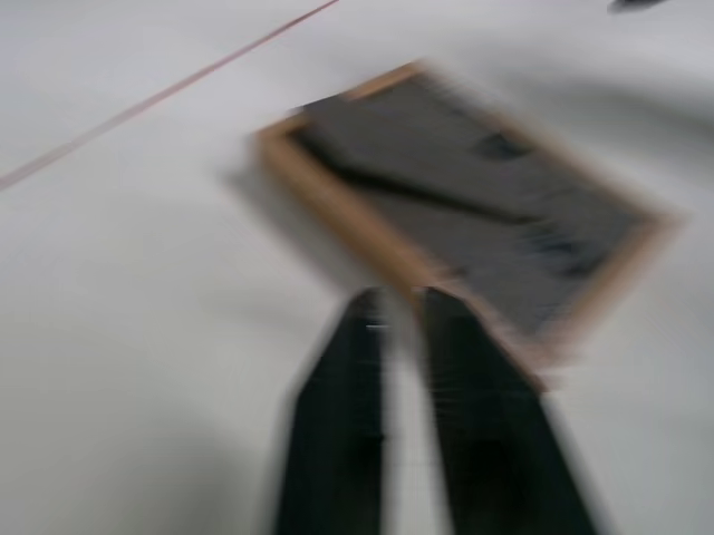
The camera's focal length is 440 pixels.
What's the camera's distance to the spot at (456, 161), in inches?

Approximately 8.1 inches

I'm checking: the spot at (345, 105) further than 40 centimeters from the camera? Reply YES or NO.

NO

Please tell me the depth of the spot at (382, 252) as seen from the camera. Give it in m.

Approximately 0.177 meters

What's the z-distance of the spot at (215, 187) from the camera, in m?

Approximately 0.221 meters

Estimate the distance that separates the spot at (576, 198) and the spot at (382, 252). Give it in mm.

Approximately 98 millimeters

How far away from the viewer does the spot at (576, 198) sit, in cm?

Approximately 20.2 centimeters

